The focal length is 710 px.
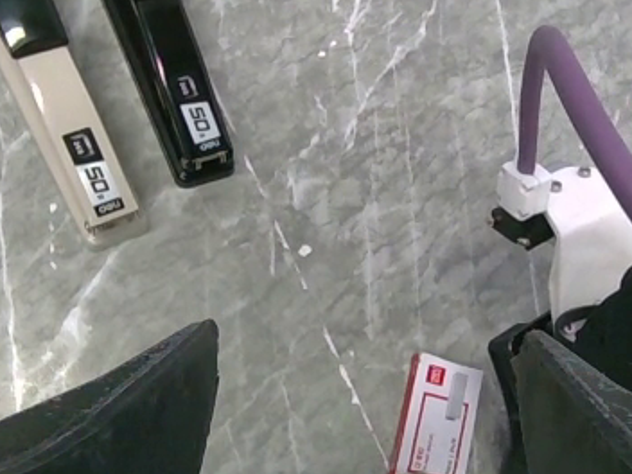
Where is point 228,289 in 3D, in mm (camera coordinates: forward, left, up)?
(372, 44, -28)

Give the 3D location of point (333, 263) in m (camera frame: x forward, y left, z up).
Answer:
(0.389, -0.010, -0.014)

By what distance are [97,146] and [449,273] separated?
0.200m

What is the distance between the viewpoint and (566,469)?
0.103 m

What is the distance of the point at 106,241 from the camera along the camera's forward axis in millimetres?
365

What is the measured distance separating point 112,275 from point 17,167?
0.232ft

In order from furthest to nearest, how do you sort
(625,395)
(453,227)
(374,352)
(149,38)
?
1. (453,227)
2. (374,352)
3. (149,38)
4. (625,395)

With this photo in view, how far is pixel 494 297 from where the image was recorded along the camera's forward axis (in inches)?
15.98

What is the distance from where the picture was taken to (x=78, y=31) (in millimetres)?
392

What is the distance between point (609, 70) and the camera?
47.3cm

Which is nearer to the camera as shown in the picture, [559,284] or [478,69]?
[559,284]

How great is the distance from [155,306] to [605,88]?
0.329 meters

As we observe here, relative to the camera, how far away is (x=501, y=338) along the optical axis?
13.78 inches

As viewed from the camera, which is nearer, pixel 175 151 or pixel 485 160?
pixel 175 151

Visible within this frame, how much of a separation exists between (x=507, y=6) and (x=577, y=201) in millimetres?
234

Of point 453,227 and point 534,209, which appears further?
point 453,227

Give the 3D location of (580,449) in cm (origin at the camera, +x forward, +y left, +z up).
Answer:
(9.5, -3.7, -3.0)

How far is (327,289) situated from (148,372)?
272 mm

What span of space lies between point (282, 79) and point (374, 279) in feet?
0.416

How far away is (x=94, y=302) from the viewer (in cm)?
35.6

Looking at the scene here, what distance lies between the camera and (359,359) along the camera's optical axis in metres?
0.378

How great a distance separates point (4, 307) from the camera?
34.6cm

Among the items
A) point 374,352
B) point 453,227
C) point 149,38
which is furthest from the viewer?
point 453,227
